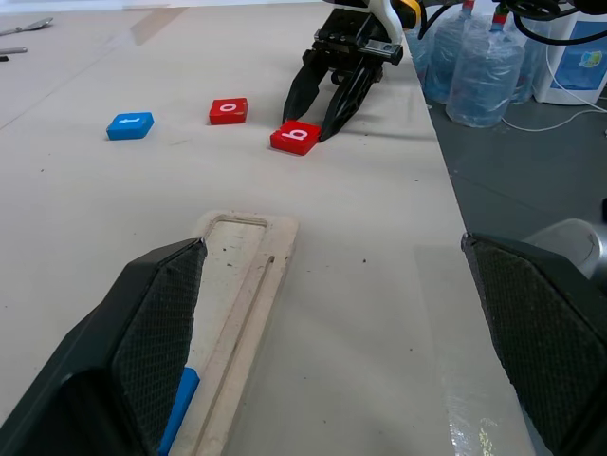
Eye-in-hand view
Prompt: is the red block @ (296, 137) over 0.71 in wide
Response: Yep

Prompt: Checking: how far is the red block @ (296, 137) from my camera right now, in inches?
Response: 11.1

